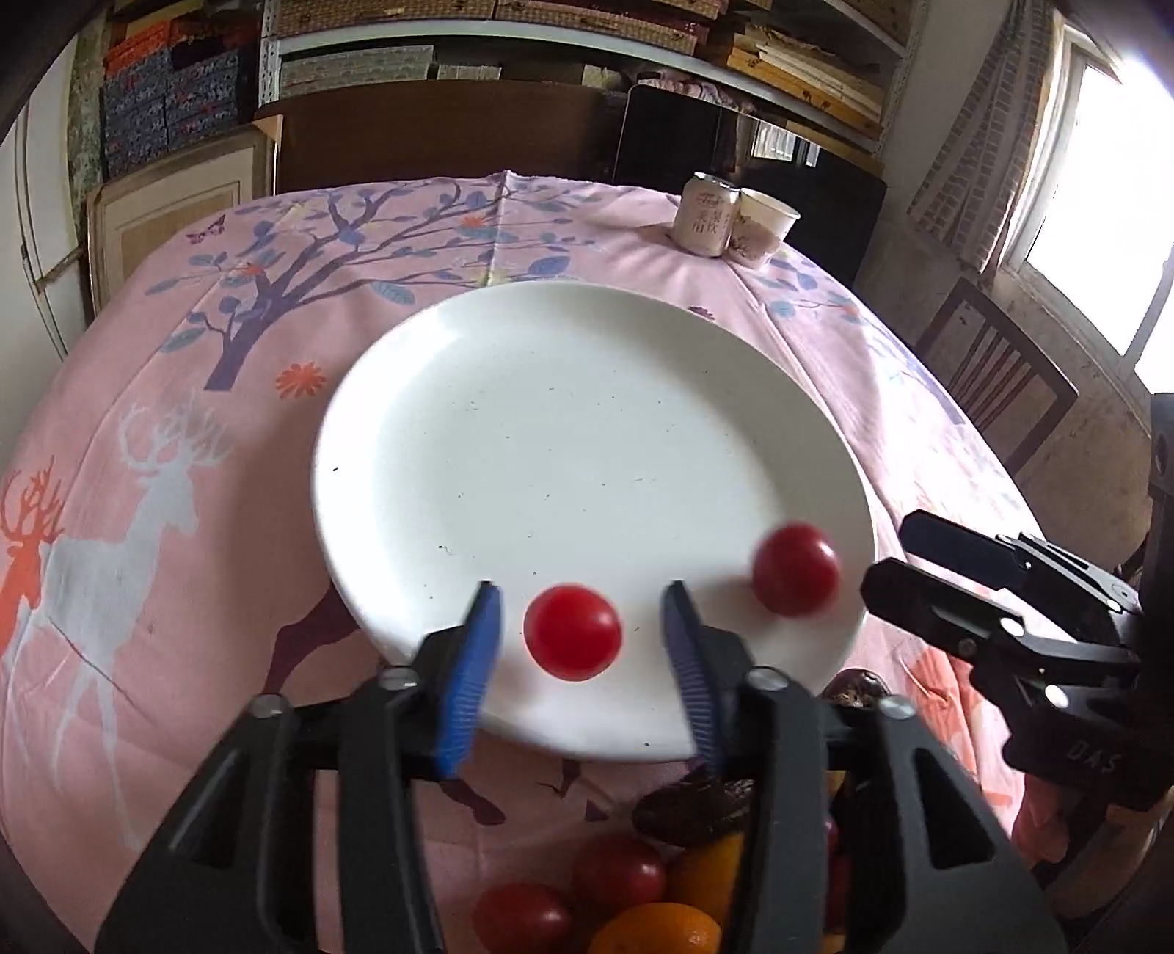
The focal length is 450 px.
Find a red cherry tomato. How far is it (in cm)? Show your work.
Pixel: (573, 630)
Endpoints: (538, 665), (605, 598)
Apparent span = √((605 − 538)² + (665 − 598)²) = 95 px
True span ≈ 2.3 cm
Depth = focal length × true span / apparent span = 450 × 2.3 / 95 = 10.9 cm
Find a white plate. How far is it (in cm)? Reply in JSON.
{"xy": [558, 383], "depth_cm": 24.3}
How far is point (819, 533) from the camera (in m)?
0.166
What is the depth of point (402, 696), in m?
0.069
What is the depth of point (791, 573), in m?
0.161
